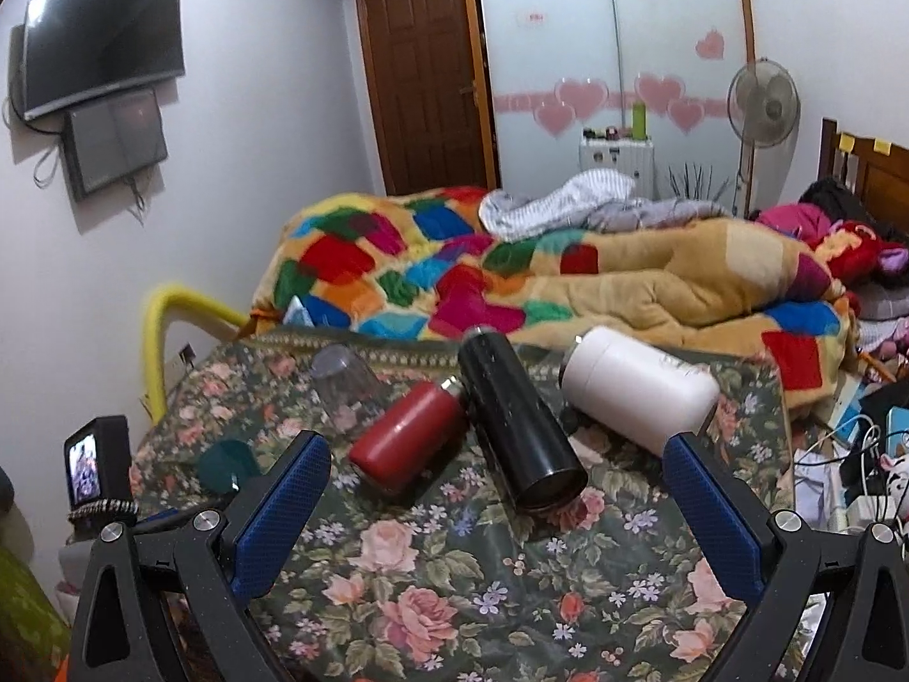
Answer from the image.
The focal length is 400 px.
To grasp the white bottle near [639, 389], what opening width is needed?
~81mm

